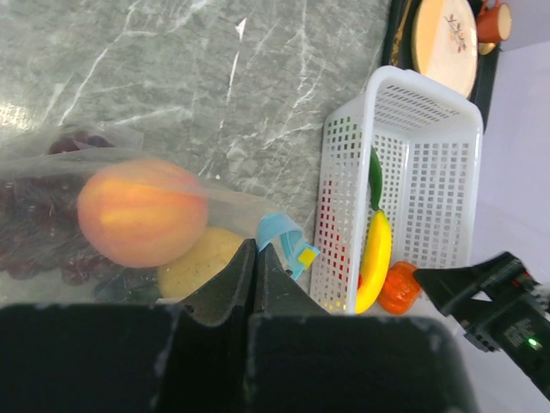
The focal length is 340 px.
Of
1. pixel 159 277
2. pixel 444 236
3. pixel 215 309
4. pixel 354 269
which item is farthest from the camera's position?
pixel 444 236

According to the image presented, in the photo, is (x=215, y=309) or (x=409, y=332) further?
(x=215, y=309)

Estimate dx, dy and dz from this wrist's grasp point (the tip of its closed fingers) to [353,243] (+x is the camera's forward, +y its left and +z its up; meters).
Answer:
(0.190, -0.086, -0.017)

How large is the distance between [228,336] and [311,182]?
0.397 metres

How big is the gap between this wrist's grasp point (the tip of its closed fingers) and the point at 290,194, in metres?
0.277

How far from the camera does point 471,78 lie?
0.641 metres

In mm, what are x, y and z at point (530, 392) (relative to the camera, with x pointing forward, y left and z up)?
(627, -483, -346)

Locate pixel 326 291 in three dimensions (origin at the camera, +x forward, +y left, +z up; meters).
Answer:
(0.388, -0.061, -0.095)

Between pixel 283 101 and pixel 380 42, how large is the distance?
0.209 m

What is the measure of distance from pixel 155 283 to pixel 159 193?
125 mm

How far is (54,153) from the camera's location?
0.273 meters

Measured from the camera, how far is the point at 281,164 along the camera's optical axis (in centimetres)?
40.9

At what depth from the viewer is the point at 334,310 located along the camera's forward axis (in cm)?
36.9

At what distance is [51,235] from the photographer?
0.278 m

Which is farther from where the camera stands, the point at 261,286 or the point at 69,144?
the point at 69,144

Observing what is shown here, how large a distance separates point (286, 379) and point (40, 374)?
0.022 m

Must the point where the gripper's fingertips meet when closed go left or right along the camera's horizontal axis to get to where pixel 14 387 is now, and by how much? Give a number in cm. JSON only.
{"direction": "left", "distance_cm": 1.7}

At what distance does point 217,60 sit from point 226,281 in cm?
31.0

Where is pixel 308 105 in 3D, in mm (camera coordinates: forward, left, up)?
(426, -45, 131)

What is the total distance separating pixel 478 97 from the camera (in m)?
0.672

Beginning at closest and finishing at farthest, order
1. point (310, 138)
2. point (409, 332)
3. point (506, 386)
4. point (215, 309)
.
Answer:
point (409, 332) < point (215, 309) < point (310, 138) < point (506, 386)

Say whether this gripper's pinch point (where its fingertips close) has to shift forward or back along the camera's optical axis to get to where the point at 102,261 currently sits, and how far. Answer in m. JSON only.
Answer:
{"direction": "forward", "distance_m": 0.154}

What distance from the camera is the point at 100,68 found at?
28.5 centimetres

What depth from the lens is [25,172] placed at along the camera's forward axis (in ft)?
0.860

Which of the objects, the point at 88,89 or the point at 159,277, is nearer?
the point at 88,89

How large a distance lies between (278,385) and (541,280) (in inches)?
31.77

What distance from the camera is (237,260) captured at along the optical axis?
11.7 cm
